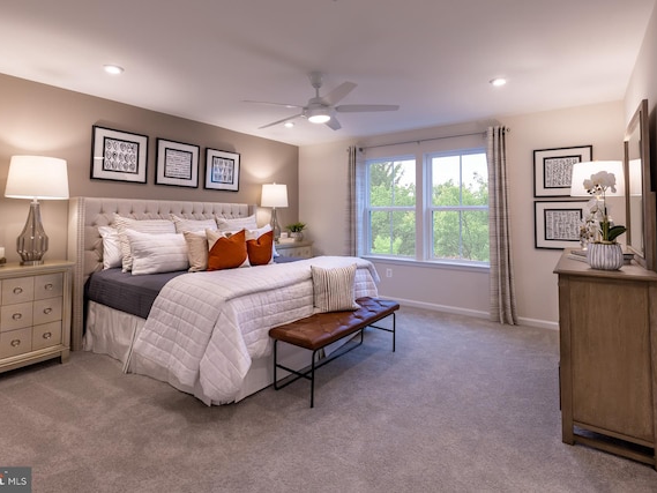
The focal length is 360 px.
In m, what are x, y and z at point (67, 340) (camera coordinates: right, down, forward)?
(-2.24, 0.80, 3.01)

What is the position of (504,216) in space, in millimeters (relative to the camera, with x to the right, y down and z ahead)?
(2073, -354, 4270)

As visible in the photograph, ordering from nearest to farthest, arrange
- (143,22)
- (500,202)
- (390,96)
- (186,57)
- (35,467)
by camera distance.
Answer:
(35,467) → (143,22) → (186,57) → (390,96) → (500,202)

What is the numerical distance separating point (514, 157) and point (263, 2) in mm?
3427

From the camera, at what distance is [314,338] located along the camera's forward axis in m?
2.34

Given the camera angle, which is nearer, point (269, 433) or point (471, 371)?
point (269, 433)

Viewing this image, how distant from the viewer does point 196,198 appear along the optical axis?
4526 mm

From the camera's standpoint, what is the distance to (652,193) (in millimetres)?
2065

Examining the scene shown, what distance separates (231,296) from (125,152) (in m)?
2.55

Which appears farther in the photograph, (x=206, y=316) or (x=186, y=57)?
(x=186, y=57)

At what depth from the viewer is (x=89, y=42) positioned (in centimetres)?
249

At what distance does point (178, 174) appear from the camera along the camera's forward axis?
4.28 metres

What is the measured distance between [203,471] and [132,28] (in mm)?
2691

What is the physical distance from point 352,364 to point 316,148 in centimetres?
383

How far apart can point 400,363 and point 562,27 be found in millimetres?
2695

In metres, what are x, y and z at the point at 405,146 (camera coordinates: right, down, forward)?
(1.08, -1.41, 5.05)

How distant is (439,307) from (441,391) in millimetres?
2370

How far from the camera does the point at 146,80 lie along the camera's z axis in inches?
125

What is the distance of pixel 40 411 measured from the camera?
223 centimetres

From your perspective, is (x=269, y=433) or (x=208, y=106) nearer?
(x=269, y=433)

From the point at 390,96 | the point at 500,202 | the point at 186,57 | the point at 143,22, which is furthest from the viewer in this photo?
the point at 500,202

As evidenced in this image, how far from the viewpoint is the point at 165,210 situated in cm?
404

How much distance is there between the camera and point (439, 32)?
94.9 inches
